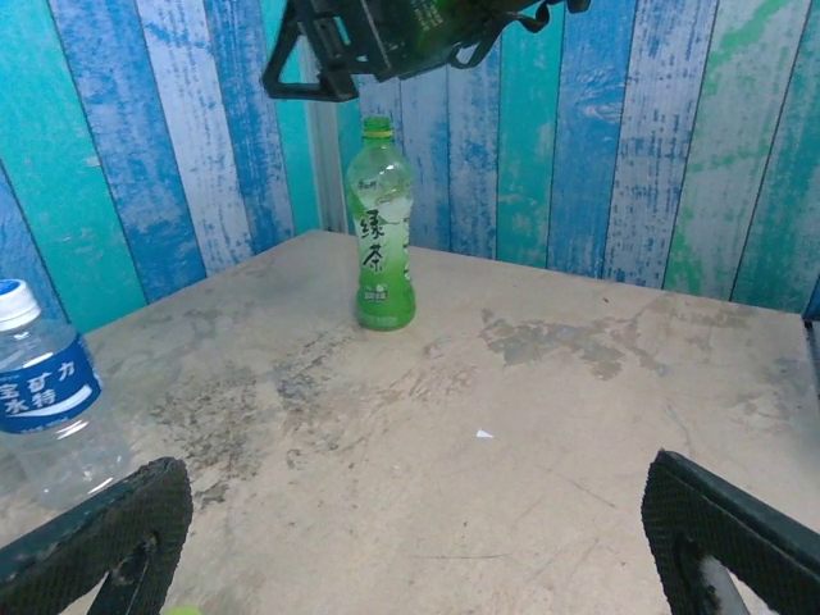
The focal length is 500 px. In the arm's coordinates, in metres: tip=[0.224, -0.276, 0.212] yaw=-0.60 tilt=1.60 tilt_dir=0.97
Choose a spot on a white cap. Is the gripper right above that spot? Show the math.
White cap: at (13, 303)
Spot straight below the gripper: below the picture
Gap right in the picture ≈ -0.242 m
Gap up in the picture ≈ 0.193 m
Picture right, in the arm's axes = (cos(yaw), sin(yaw)) = (cos(-0.60), sin(-0.60)) = (0.825, -0.565)
Picture up, in the arm's axes = (-sin(yaw), cos(yaw)) = (0.565, 0.825)
Move = gap right * picture right + gap up * picture up = -0.242 * (0.825, -0.565) + 0.193 * (0.565, 0.825) = (-0.091, 0.296) m
Target = tip + move = (0.224, -0.276) + (-0.091, 0.296) = (0.133, 0.020) m
Distance to move = sqrt((-0.091)^2 + 0.296^2) = 0.310 m
Lined up (within 0.02 m)? 0.310 >= 0.02, so no
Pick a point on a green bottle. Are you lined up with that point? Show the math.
Green bottle: at (381, 231)
Spot straight below the gripper: below the picture
Gap right in the picture ≈ -0.039 m
Gap up in the picture ≈ 0.412 m
Picture right, in the arm's axes = (cos(yaw), sin(yaw)) = (cos(-0.60), sin(-0.60)) = (0.825, -0.565)
Picture up, in the arm's axes = (-sin(yaw), cos(yaw)) = (0.565, 0.825)
Move = gap right * picture right + gap up * picture up = -0.039 * (0.825, -0.565) + 0.412 * (0.565, 0.825) = (0.201, 0.362) m
Target = tip + move = (0.224, -0.276) + (0.201, 0.362) = (0.425, 0.086) m
Distance to move = sqrt(0.201^2 + 0.362^2) = 0.414 m
Lined up (within 0.02 m)? 0.414 >= 0.02, so no
